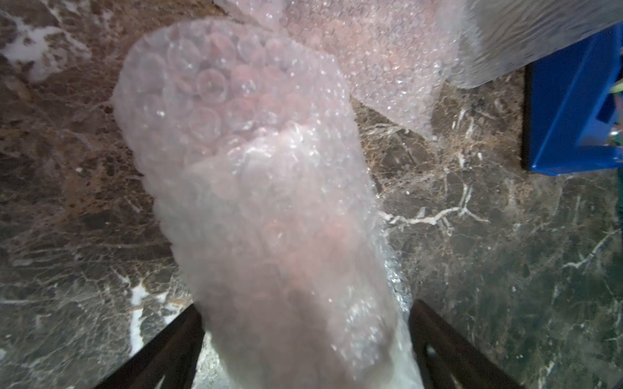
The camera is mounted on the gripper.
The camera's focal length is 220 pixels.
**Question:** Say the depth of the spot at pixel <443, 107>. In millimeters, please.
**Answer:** 215 millimeters

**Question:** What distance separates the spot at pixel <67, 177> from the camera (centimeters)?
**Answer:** 11.4 centimeters

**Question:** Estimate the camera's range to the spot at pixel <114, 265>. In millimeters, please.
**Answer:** 121 millimeters

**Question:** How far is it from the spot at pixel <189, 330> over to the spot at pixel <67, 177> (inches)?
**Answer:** 4.1 inches

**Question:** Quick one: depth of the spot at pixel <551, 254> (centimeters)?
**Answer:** 28.7 centimeters

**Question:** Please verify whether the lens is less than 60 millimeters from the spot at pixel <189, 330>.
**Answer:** No

